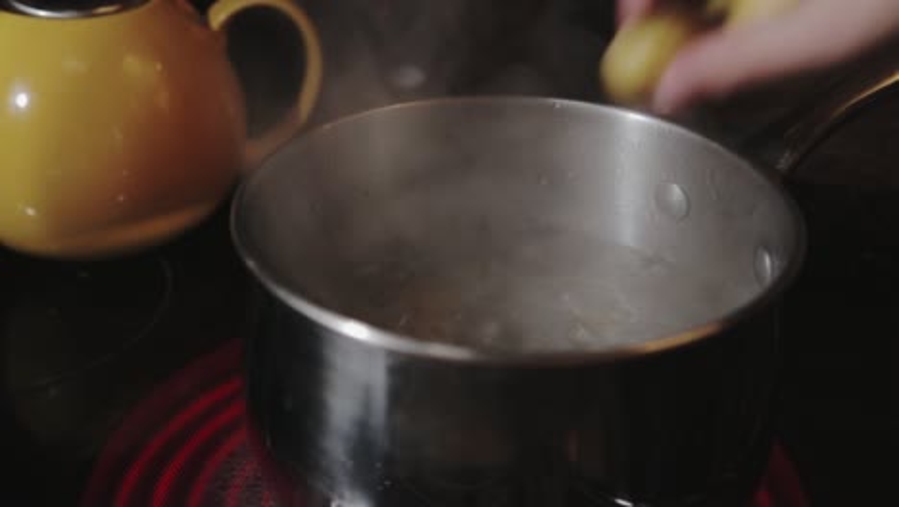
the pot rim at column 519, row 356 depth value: 0.42 metres.
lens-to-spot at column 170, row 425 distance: 0.57 metres.
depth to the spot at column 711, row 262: 0.57 metres.
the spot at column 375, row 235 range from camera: 0.59 metres.
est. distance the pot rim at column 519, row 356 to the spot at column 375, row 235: 0.18 metres.
